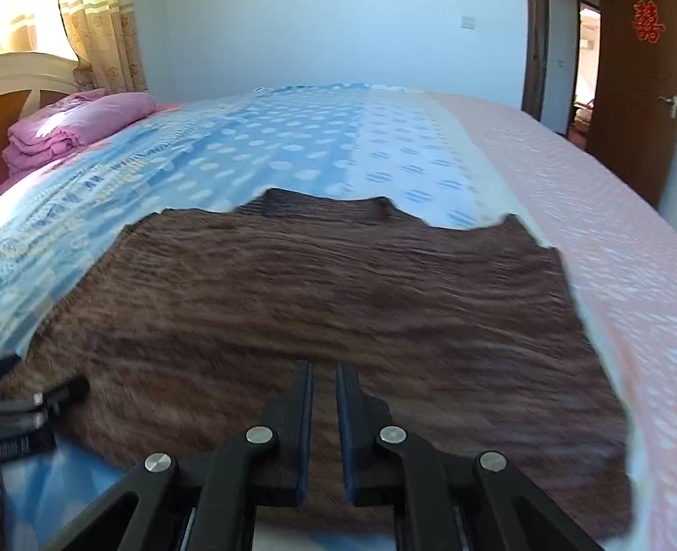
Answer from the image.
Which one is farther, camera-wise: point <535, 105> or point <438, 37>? point <535, 105>
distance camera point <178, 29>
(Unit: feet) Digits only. 5.3
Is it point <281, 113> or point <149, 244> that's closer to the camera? point <149, 244>
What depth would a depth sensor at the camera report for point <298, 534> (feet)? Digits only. 0.3
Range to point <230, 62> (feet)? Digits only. 5.9
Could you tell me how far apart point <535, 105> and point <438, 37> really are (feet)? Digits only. 7.2
